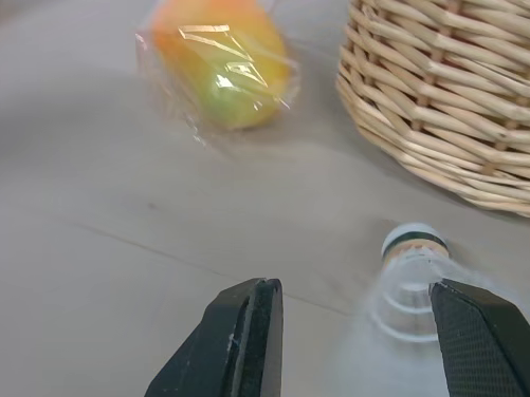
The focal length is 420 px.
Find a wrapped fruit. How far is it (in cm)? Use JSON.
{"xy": [223, 57], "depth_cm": 20.5}
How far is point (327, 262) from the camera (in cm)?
17.5
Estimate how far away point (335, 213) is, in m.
0.194
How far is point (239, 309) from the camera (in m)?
0.075
